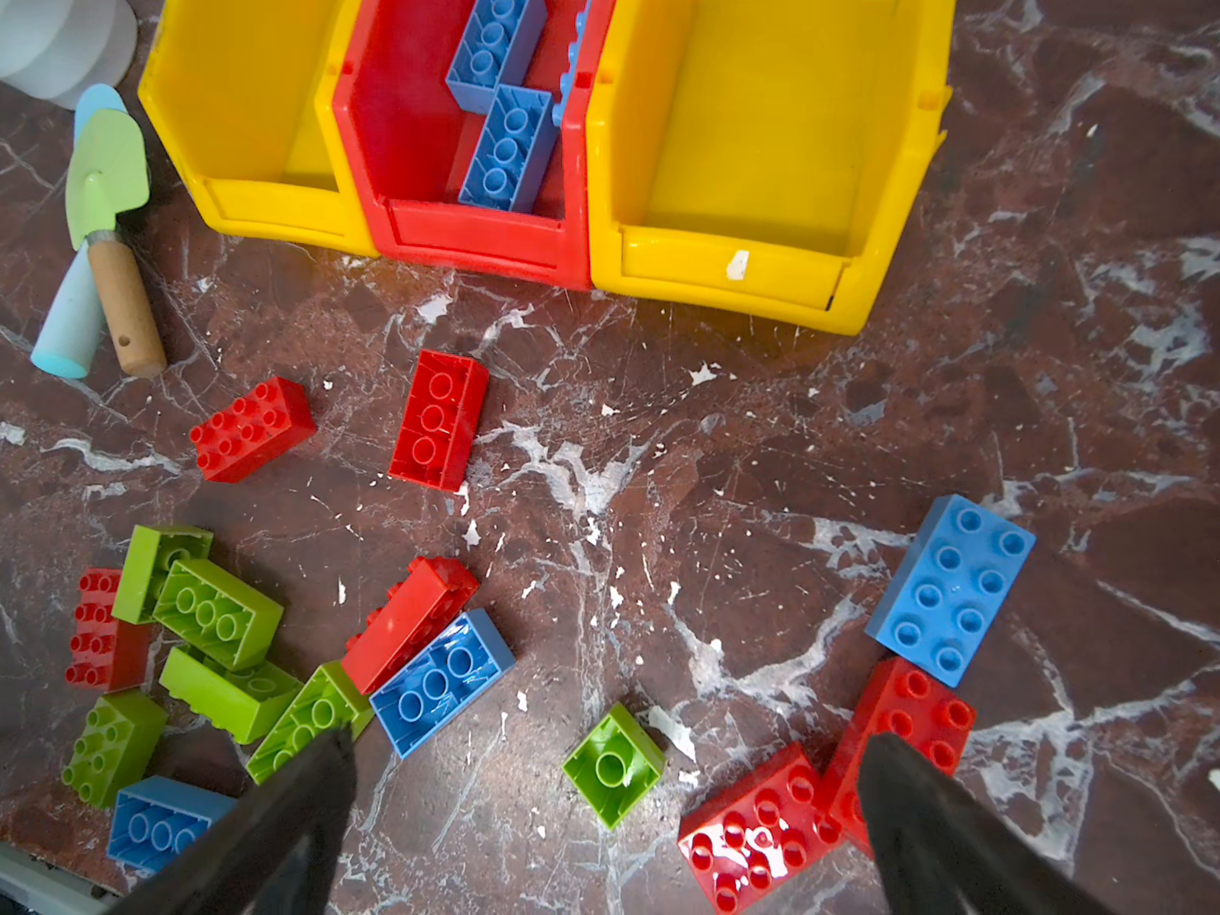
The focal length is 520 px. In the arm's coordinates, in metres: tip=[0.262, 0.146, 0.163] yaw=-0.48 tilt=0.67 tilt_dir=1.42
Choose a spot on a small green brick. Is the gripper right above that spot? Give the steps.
Small green brick: pixel (613, 765)
Spot straight below the gripper: (676, 630)
Offset right in the picture ≈ -0.027 m
Offset up in the picture ≈ -0.051 m
Picture right, in the arm's axes = (cos(yaw), sin(yaw)) = (cos(-0.48), sin(-0.48)) = (0.887, -0.462)
Picture up, in the arm's axes = (-sin(yaw), cos(yaw)) = (0.462, 0.887)
Move = offset right × picture right + offset up × picture up = -0.027 × (0.887, -0.462) + (-0.051) × (0.462, 0.887) = (-0.048, -0.033) m
New position = tip + move = (0.262, 0.146) + (-0.048, -0.033) = (0.214, 0.113) m
Distance to move = √((-0.048)² + (-0.033)²) = 0.058 m
Lined up (within 0.02 m)? 0.058 ≥ 0.02, so no
